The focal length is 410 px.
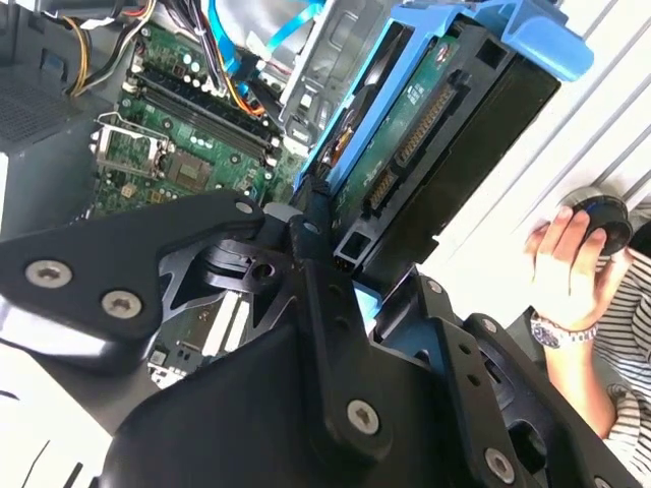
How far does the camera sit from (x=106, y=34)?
1.213ft

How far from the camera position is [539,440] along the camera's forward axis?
9.2 centimetres

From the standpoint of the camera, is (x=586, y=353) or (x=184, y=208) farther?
(x=586, y=353)

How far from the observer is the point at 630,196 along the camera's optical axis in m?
0.438

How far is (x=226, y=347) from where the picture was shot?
0.441m

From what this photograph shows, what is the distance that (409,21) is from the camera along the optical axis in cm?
14.5

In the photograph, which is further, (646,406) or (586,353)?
(646,406)

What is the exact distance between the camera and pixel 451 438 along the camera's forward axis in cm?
7.2

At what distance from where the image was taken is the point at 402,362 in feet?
0.289

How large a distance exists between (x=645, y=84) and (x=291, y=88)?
35.3cm

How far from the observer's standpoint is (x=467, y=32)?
0.342 ft

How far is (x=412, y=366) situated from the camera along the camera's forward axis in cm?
8.8

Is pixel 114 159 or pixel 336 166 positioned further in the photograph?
pixel 114 159

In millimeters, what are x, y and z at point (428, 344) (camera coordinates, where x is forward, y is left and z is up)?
(97, -25, -25)

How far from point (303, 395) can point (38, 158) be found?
350 millimetres

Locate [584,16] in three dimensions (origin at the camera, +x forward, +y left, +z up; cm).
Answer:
(35.4, -23.1, 20.0)

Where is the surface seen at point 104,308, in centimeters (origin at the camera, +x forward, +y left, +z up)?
(6.5, 3.5, -1.1)

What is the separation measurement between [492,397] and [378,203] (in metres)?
0.060

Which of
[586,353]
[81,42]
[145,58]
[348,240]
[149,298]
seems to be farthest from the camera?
[586,353]

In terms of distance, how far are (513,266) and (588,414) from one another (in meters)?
0.290

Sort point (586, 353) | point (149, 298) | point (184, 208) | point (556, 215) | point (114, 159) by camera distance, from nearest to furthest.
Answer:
point (149, 298)
point (184, 208)
point (114, 159)
point (556, 215)
point (586, 353)

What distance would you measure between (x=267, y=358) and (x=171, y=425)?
0.021 m

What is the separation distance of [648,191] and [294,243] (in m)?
0.490
